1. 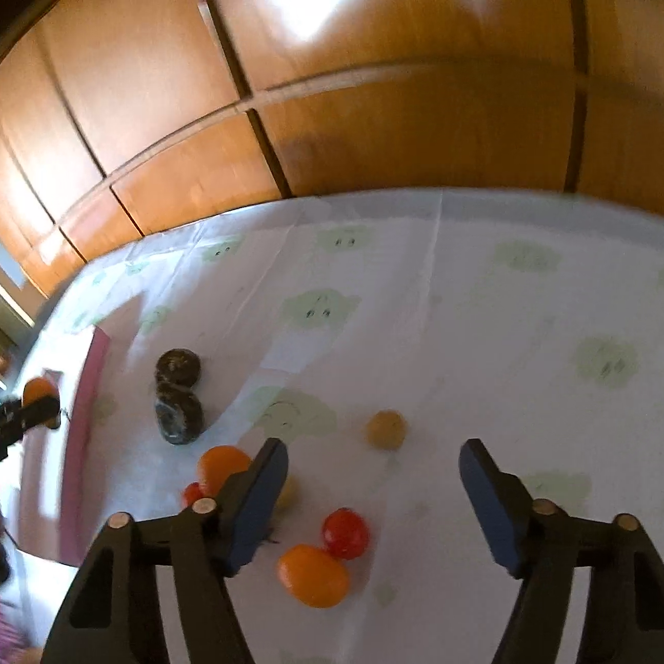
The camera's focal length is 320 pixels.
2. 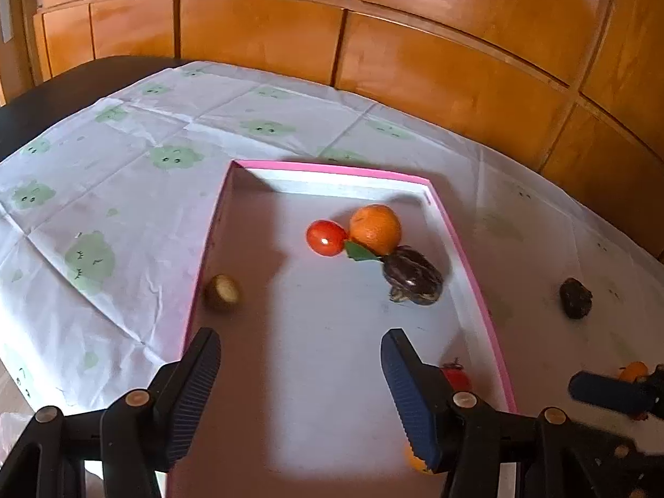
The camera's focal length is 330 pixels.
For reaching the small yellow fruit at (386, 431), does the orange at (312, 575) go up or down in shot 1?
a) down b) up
b
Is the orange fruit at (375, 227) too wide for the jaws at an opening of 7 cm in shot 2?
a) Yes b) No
b
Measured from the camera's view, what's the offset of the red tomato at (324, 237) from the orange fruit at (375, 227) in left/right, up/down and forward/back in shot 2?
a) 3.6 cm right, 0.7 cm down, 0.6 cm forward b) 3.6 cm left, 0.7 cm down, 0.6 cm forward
b
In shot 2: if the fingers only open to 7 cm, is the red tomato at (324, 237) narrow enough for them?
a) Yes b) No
a
